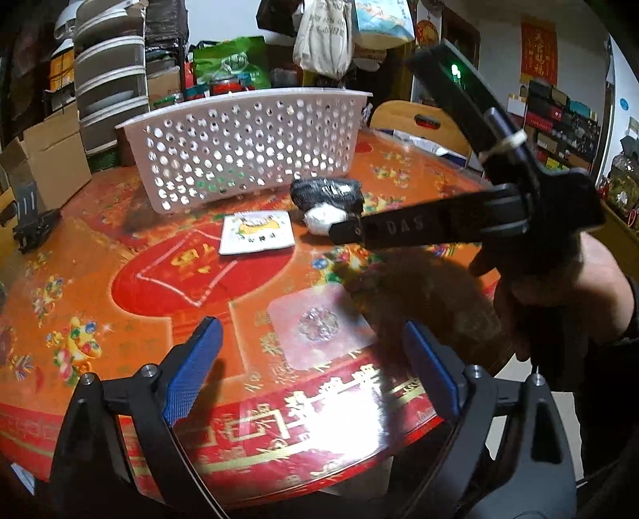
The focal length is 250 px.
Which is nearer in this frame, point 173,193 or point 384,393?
point 384,393

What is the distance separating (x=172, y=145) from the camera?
0.20 metres

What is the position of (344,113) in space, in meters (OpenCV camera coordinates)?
(0.038, -0.167, 0.263)

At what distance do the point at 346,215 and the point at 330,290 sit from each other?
0.242ft

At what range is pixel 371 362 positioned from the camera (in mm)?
135

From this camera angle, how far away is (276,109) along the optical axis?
225 mm

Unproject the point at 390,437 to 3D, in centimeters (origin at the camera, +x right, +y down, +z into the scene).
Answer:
(4.2, 10.0, 9.8)

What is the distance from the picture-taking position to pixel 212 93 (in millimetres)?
583

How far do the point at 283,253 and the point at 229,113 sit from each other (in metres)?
0.15

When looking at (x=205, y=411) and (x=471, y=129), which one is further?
(x=205, y=411)

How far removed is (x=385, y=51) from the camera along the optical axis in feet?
2.59

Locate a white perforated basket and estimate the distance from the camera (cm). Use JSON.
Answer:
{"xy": [247, 147], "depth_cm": 23.9}

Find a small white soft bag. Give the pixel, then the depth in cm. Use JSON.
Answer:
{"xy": [322, 216], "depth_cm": 21.4}

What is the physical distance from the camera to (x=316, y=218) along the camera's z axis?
0.22 m

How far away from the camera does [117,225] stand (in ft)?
0.82

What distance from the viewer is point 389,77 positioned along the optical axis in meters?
0.99

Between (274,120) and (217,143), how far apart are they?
0.07 m

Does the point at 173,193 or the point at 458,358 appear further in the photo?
the point at 173,193
